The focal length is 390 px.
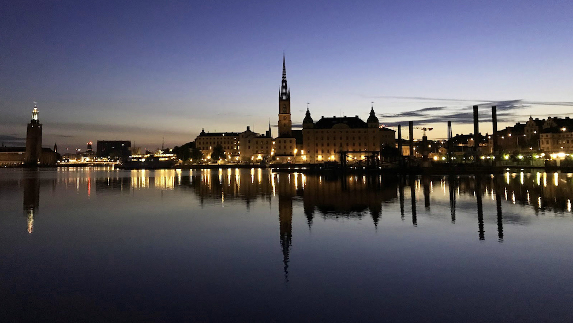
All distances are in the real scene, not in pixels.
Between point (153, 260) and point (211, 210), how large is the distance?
1071 cm

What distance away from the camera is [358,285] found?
8.00m

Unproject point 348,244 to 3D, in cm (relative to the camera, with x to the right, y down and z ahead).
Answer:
(189, 255, 1181)

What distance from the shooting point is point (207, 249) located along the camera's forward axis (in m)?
11.5

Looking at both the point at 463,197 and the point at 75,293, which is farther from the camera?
the point at 463,197

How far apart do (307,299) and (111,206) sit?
64.7 feet

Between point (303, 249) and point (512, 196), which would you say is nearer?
point (303, 249)

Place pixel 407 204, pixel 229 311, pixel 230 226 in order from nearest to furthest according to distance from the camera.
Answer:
pixel 229 311 < pixel 230 226 < pixel 407 204

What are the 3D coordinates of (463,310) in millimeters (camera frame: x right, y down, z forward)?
(3069, 2581, 6680)

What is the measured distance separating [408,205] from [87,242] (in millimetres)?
15954

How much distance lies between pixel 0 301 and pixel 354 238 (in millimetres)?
9335

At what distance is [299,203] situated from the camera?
2315 centimetres

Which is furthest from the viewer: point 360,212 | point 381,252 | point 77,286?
point 360,212

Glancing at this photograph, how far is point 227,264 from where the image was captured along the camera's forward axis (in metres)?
9.81

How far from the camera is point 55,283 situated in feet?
27.5

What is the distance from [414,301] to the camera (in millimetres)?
7080

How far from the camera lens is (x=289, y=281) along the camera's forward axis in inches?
326

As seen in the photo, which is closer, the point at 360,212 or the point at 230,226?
the point at 230,226

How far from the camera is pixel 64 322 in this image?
20.8 feet

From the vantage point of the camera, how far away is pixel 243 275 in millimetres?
8810

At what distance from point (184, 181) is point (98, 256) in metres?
42.7

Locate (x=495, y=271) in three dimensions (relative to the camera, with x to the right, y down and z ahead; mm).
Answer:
(4800, 2515, 8836)

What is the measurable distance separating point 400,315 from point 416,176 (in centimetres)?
5519
